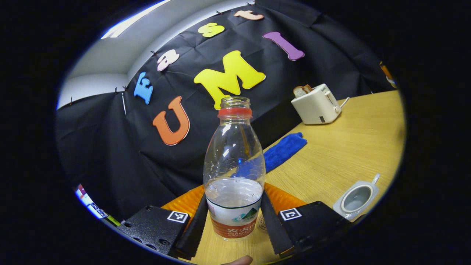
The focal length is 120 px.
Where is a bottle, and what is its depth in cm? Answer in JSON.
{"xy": [234, 160], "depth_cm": 8.9}
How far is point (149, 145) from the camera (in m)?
0.660
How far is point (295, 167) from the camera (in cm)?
31.5
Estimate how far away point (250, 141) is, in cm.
9.6
